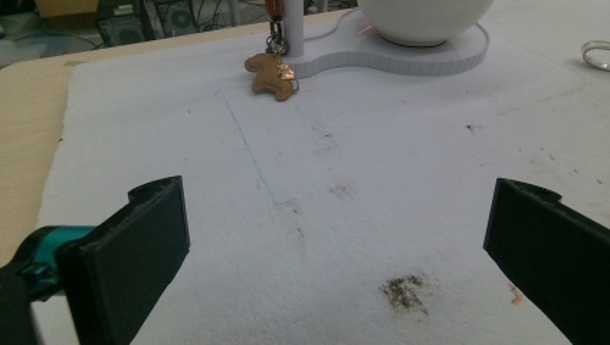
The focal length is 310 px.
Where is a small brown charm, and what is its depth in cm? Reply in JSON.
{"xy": [274, 79], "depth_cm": 28.0}
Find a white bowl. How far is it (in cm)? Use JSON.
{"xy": [416, 23], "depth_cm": 28.4}
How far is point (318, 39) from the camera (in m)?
0.333
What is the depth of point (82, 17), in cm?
198.1
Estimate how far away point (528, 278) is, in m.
0.080
